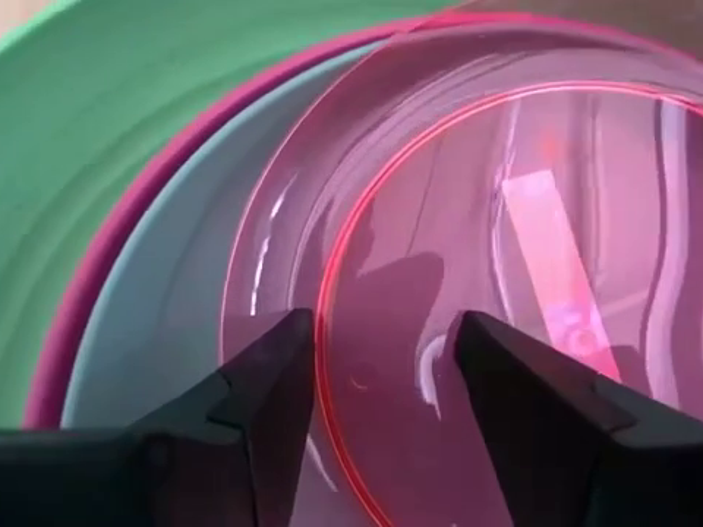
What's the z-distance of the spot at <612, 224> from the camera (mm)?
Close to 116 mm.
How far away does the spot at <88, 289> sit from the point where this was shot (mm)?
103 mm, roughly.
Distance of the spot at <262, 400> from the lens (mm)?
I'd estimate 65 mm.
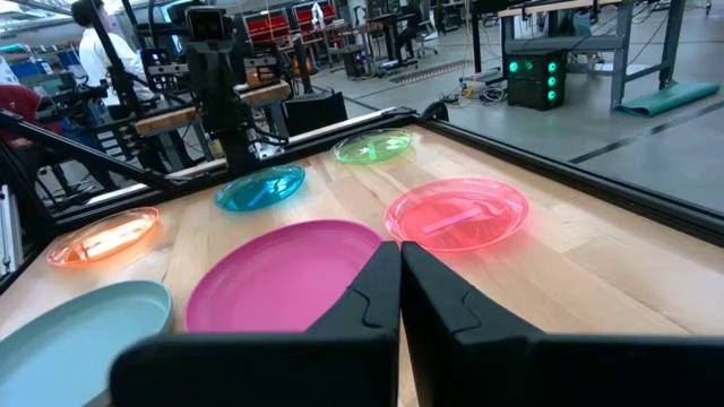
What's the z-distance of the spot at <344, 162> from the camera (mm)?
Close to 640 mm.
How far away does the spot at <707, 305> sit from the point where this was shot (mm)?
238 mm, roughly.
Distance of the spot at <662, 270> from the lens (mm)?
I'd estimate 273 mm.
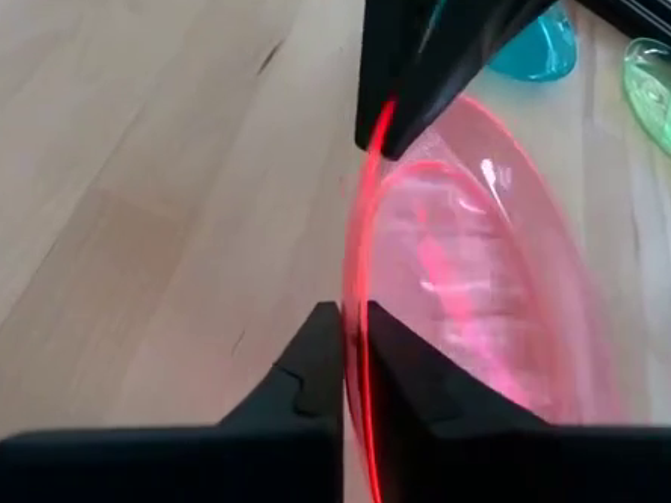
What's the z-distance of the spot at <588, 148> from the camera (mm)?
Close to 391 mm.
How far away does the spot at <487, 398> sit from the point where this was shot (mm)?
67 mm, roughly.
Distance of the spot at <56, 89> from the lens (mm)?
I'd estimate 207 mm.
